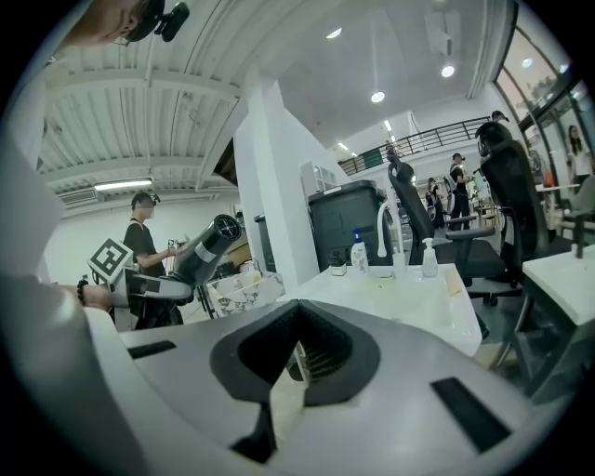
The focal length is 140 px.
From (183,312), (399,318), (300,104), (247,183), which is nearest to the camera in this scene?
(399,318)

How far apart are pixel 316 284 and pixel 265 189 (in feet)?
2.435

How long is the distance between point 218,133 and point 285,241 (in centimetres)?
208.3

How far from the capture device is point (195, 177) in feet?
9.953

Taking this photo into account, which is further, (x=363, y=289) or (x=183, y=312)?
(x=183, y=312)

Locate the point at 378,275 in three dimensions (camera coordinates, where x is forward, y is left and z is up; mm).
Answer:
(643, -404, -214)

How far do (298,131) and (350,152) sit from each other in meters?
3.899

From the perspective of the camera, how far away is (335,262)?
825mm

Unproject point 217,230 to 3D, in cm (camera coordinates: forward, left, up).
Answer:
(17.8, 11.4, 0.5)

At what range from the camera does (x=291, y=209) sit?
952 millimetres

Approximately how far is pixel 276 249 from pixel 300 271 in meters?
0.239

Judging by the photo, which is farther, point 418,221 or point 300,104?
point 300,104

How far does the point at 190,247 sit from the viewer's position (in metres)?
0.202

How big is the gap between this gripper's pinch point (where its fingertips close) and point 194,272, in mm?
210

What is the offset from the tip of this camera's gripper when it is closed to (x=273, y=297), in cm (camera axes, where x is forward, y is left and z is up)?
(84.7, 17.7, -41.2)

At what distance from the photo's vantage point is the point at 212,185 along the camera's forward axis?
3.402 meters

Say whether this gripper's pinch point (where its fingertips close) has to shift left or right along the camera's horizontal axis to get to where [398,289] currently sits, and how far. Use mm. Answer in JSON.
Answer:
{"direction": "right", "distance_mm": 423}

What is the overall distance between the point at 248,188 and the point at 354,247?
1521mm

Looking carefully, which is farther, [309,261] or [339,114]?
[339,114]

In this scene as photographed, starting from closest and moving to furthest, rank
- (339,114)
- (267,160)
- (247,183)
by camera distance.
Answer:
1. (267,160)
2. (247,183)
3. (339,114)

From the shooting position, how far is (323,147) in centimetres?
359.5

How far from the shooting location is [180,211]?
3.162 metres

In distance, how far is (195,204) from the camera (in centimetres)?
347.9

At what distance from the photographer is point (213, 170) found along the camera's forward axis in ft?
8.714

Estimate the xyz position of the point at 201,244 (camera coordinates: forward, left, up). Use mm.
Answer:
(190, 151, -18)

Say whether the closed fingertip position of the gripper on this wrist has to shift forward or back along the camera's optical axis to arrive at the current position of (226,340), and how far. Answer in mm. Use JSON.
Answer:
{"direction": "back", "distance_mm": 54}

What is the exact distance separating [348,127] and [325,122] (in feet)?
3.227
